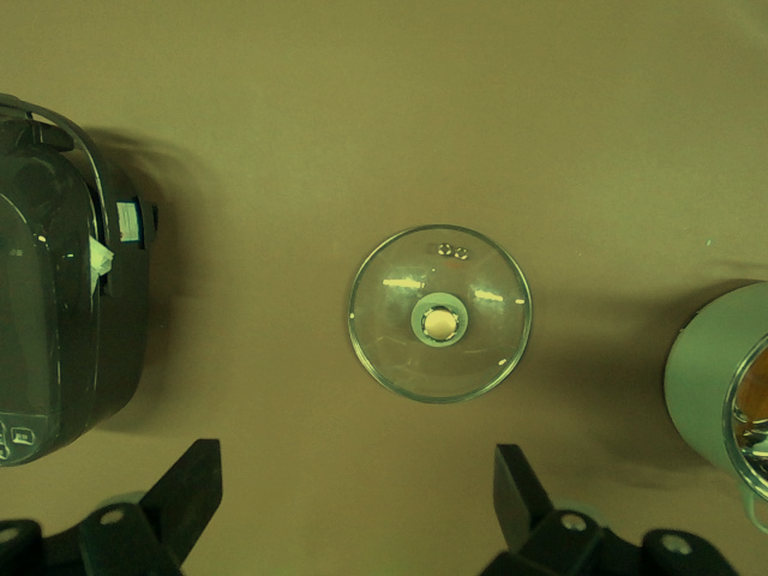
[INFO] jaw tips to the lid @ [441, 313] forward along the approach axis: 40 cm.
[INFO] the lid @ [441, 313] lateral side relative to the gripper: Right.
